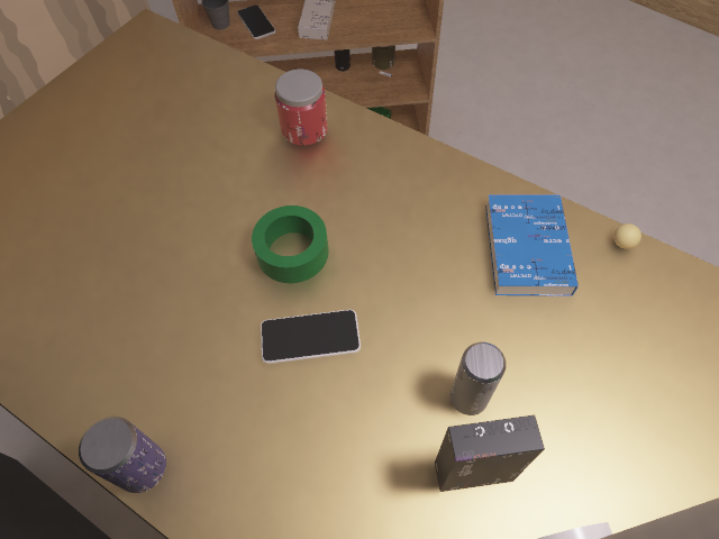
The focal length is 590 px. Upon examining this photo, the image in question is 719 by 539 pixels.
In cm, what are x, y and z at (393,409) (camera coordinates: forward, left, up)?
(81.2, -4.7, -19.3)

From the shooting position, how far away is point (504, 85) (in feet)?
7.85

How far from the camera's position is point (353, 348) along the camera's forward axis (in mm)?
851

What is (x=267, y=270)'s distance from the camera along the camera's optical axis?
2.964 feet

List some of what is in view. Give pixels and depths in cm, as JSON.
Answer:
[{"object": "book", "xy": [530, 246], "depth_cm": 90.9}, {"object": "can", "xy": [478, 377], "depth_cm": 69.4}, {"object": "phone", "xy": [309, 336], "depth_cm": 86.3}, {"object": "ball", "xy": [627, 236], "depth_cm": 91.0}]

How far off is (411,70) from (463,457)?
171.7 cm

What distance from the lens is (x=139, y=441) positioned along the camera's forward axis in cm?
68.9

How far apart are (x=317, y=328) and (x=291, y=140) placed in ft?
1.23

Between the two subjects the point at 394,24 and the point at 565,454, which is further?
the point at 394,24

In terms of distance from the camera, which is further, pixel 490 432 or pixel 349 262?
pixel 349 262

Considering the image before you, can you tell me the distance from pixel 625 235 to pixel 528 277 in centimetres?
17.4

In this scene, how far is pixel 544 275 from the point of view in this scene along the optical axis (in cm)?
88.2

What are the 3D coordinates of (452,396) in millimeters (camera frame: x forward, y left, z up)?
(799, -126, -173)

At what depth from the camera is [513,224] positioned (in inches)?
36.68

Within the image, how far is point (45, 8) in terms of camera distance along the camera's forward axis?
108.8cm

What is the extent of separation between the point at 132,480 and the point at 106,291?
0.33m

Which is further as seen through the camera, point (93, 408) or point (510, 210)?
point (510, 210)

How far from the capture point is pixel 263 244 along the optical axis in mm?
900
